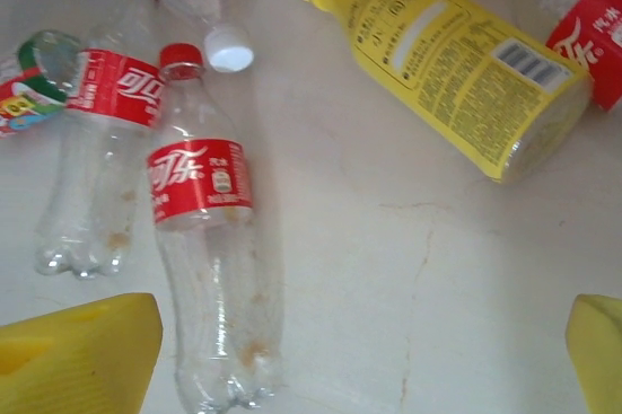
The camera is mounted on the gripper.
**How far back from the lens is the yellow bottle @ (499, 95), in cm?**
19.7

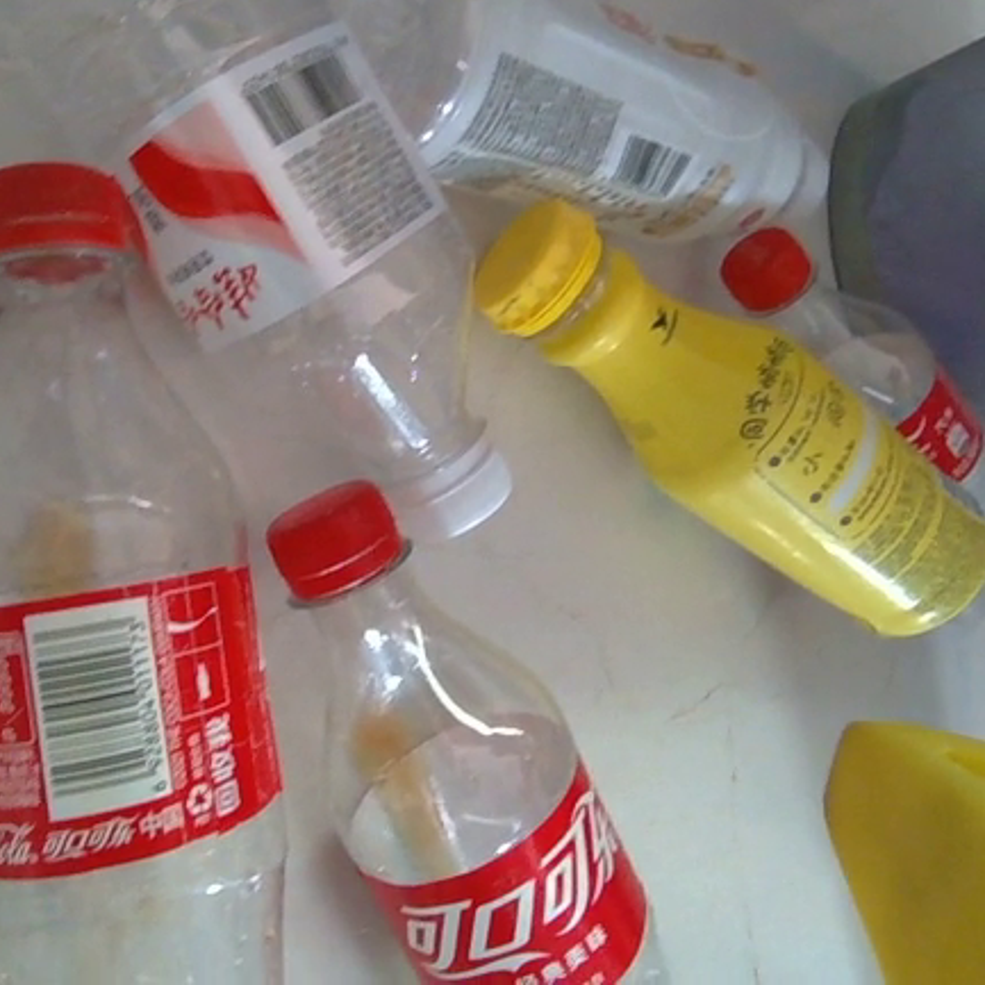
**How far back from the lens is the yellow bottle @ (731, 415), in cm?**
27.7

